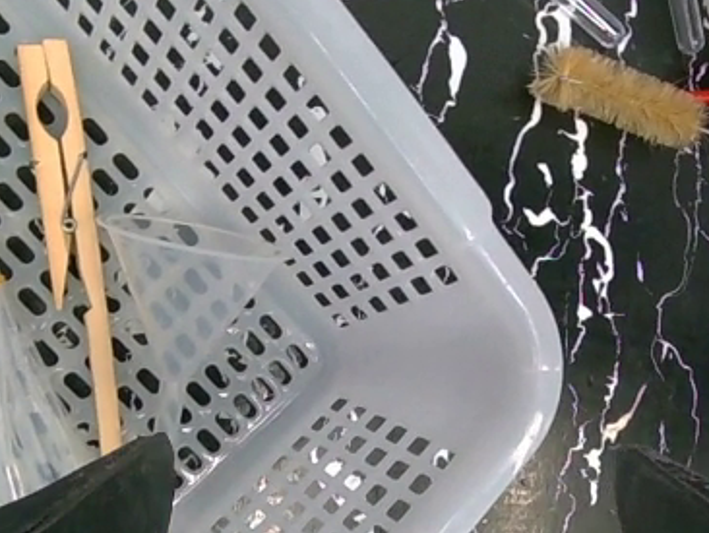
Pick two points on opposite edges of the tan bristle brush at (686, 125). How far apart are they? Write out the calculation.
Real span ≈ 2.5 cm
Endpoints: (678, 148), (697, 97)
Span in pixels = √((697 − 678)² + (148 − 97)²) = 54 px
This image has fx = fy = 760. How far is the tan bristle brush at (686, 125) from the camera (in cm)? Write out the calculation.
Depth = focal length × real span ÷ span in pixels = 760 × 2.5 ÷ 54 = 35.2 cm
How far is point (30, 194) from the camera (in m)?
0.264
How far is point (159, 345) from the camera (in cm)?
27.8
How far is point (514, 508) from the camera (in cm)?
34.7
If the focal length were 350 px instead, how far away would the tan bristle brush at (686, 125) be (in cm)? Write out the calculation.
Depth = focal length × real span ÷ span in pixels = 350 × 2.5 ÷ 54 = 16.2 cm
